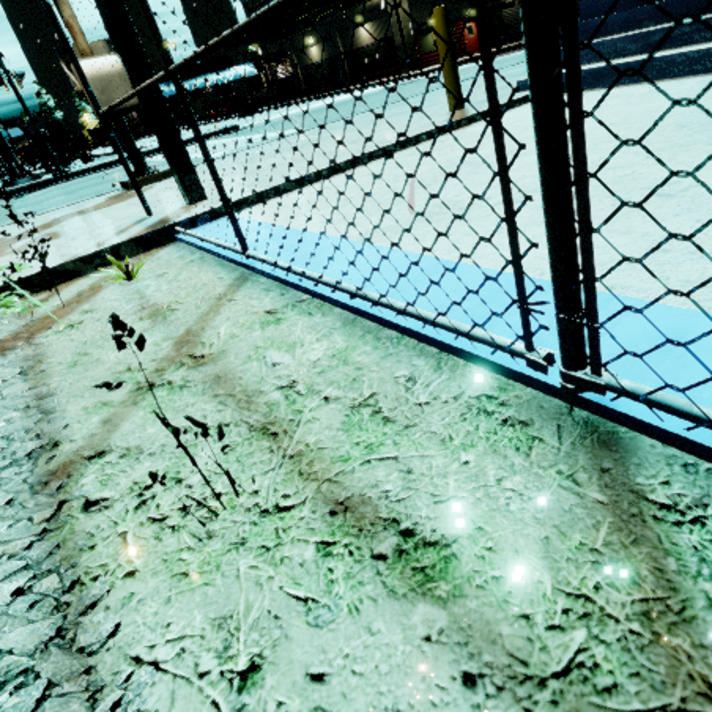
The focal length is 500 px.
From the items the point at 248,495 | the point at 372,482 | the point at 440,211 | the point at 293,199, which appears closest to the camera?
the point at 372,482

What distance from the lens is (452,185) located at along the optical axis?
11.1 feet

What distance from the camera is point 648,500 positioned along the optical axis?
0.95 m

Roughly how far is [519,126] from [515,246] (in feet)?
14.1

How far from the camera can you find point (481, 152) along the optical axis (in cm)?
413

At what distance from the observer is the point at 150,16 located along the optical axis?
250 centimetres

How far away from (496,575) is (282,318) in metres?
1.59

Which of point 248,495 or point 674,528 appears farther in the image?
point 248,495

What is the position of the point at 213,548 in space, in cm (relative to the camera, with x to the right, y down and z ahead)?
(-32, 44, 123)

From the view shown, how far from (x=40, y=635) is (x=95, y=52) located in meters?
8.70

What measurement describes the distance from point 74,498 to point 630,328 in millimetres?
1675

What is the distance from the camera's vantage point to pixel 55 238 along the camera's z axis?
5.41m

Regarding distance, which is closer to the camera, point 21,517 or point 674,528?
point 674,528

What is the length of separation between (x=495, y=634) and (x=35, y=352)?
2.76 metres

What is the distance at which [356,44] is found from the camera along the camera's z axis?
37.1m

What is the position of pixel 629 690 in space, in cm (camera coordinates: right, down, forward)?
(40, 48, 72)

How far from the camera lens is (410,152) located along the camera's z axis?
16.7ft

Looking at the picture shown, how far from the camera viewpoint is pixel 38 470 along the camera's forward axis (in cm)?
178

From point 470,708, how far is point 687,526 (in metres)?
0.50

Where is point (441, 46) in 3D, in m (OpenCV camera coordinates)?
(1.10, -3.89, 6.04)

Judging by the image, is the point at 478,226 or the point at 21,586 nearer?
the point at 21,586

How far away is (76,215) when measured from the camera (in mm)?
6888

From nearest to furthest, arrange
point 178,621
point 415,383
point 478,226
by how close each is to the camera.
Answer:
point 178,621 → point 415,383 → point 478,226
